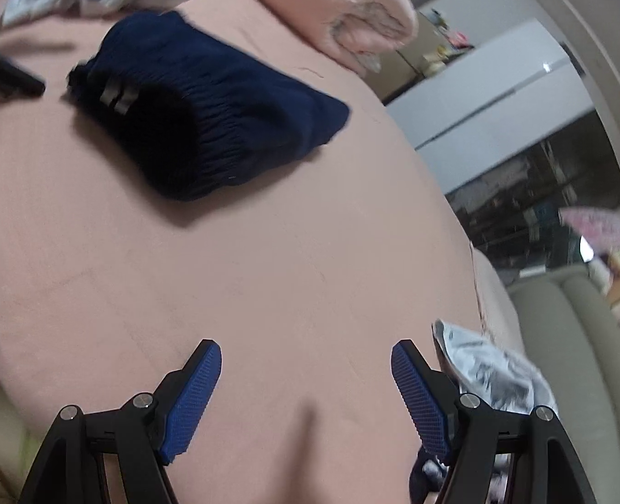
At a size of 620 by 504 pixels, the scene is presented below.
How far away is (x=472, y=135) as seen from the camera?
166.6 centimetres

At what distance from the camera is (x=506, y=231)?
182.9 centimetres

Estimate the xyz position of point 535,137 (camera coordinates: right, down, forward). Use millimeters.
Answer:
(1583, -837, 1438)

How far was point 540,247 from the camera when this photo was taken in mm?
1709

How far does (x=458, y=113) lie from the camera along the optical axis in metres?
1.647

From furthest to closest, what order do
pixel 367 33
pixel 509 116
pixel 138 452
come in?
pixel 509 116
pixel 367 33
pixel 138 452

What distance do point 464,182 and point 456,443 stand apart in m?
2.152

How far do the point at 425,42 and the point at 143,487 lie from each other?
7.851 ft

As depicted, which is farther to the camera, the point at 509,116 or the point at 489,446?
the point at 509,116

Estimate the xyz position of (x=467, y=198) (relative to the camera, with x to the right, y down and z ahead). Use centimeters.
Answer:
(117.3, -41.5, 189.4)

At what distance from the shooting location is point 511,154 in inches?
62.31

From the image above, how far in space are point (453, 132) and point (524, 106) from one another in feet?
2.004

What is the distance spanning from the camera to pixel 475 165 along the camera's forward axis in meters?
1.739

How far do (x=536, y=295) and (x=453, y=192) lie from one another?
104.5 cm

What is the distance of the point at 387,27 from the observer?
0.894 metres

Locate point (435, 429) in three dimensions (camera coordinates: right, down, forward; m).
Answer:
(0.038, 0.053, 0.069)

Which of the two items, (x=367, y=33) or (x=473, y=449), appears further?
(x=367, y=33)

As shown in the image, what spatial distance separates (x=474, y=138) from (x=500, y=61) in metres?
0.652

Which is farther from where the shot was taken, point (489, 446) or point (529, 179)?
point (529, 179)

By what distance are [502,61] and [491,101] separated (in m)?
0.350

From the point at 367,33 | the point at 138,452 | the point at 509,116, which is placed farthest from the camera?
the point at 509,116

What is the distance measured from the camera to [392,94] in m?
1.898

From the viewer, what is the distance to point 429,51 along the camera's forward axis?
1.588 m
